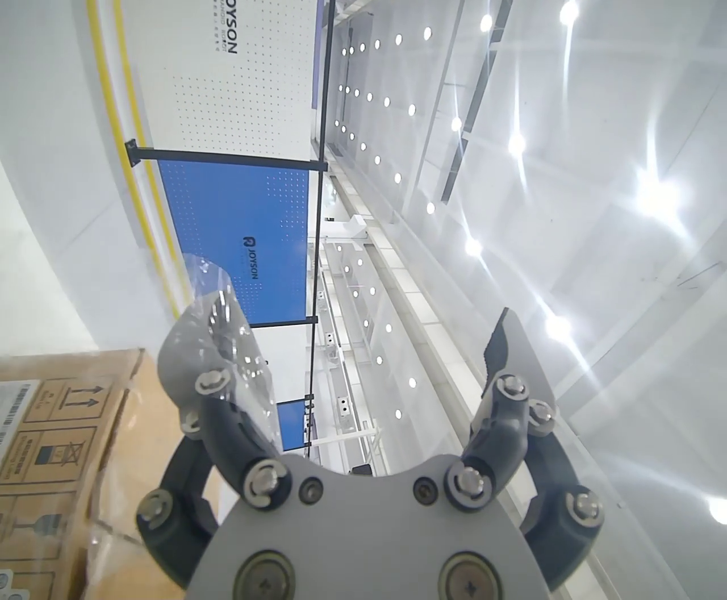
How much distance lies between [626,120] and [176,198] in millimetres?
4965

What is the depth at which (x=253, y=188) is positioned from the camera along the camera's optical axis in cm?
181.1

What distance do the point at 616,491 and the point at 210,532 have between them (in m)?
5.343

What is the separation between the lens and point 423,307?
6527mm

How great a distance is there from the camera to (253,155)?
1697mm

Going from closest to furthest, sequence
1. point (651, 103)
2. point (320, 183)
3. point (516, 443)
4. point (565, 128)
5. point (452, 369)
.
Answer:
point (516, 443) → point (320, 183) → point (651, 103) → point (565, 128) → point (452, 369)

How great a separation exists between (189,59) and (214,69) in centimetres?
12.9

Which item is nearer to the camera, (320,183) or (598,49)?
(320,183)

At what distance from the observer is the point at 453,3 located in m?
5.142

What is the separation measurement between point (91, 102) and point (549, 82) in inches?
214.55

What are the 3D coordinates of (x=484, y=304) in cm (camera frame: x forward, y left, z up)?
(522.7, -218.2, -8.3)

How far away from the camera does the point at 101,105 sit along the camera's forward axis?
1.254m

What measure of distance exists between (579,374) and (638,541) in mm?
2267

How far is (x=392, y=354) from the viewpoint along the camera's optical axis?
6.636 m

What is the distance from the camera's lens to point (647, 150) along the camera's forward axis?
294.6cm

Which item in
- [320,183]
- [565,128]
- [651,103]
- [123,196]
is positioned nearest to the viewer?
[123,196]

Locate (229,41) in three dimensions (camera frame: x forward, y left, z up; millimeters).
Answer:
(1335, 748, 1360)

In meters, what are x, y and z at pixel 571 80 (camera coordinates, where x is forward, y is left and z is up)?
(3.625, -2.894, 3.172)

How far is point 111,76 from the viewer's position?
1242 mm

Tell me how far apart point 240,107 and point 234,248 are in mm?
926

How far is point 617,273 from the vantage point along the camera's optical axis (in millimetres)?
3309

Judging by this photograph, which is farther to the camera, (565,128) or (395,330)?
(395,330)

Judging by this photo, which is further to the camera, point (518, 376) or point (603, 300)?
point (603, 300)
